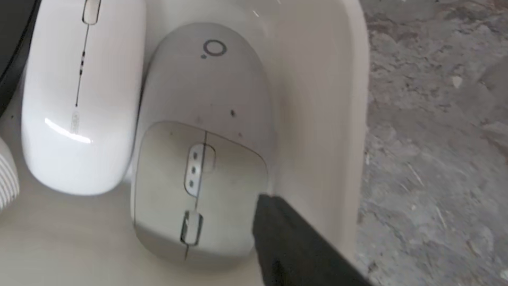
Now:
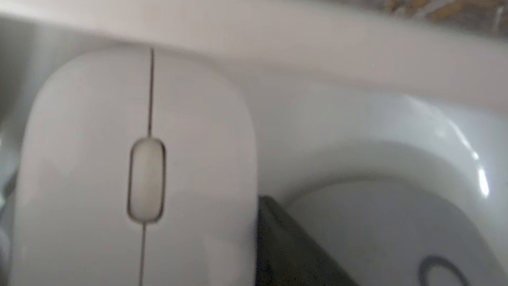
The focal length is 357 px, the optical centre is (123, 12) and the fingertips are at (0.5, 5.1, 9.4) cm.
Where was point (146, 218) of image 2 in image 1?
[89, 23]
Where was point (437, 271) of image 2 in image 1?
[212, 43]
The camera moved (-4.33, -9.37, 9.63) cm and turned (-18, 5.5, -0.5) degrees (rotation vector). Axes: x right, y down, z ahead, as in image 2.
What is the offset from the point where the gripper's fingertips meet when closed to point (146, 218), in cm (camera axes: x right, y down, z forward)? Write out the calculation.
Same point in image 1: (89, 23)
Lens distortion: small
Corrected for the turn = (89, 23) rotated by (18, -5.5, 0.5) degrees = (52, -93)
Parallax in y = -93 − 218 = -311 px
Pixels from centre = -93 − 12 = -105 px
Depth = (focal length × move down − pixels from centre × move ahead) ÷ parallax = (357 × (-9.37) − (-105) × 9.63) ÷ (-311) = (-3345.09 − (-1011.15)) ÷ (-311) = -2333.94 ÷ (-311) = 7.5 cm
Right of the camera ≈ 0.5 cm
Down from the camera ≈ 4.1 cm
From the fingertips = (right, down, depth) − fingertips = (0.5, 4.1, 7.5) − (0.5, 5.1, 9.4) = (0.0, -1.0, -1.9) cm
Is that point where the fingertips would close? maybe
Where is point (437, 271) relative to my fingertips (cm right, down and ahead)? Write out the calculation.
Same point in image 1: (212, 43)
Lens distortion: small
Corrected for the turn = (212, 43) rotated by (18, -5.5, 0.5) degrees = (178, -70)
Parallax in y = -70 − 271 = -341 px
Pixels from centre = -70 − 12 = -82 px
Depth = (focal length × move down − pixels from centre × move ahead) ÷ parallax = (357 × (-9.37) − (-82) × 9.63) ÷ (-341) = (-3345.09 − (-789.66)) ÷ (-341) = -2555.43 ÷ (-341) = 7.5 cm
Right of the camera ≈ 6.6 cm
Down from the camera ≈ 5.1 cm
From the fingertips = (right, down, depth) − fingertips = (6.6, 5.1, 7.5) − (0.5, 5.1, 9.4) = (6.1, 0.0, -1.9) cm
Is that point where the fingertips would close? no
